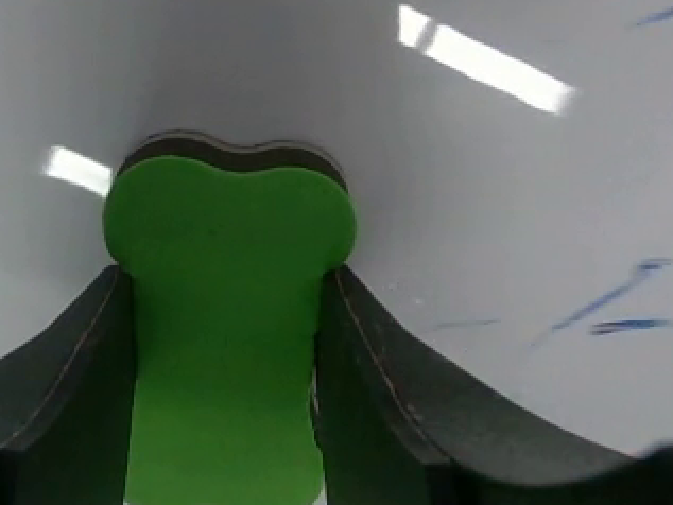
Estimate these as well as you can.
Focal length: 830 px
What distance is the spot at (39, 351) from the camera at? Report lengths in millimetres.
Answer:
99 millimetres
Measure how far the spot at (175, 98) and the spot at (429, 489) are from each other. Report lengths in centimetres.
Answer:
9.6 centimetres
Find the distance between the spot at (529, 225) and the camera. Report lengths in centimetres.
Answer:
15.6 centimetres
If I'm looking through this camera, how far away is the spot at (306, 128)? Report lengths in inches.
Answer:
5.7 inches
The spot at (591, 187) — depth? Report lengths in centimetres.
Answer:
15.4 centimetres
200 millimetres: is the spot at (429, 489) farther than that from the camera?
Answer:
no
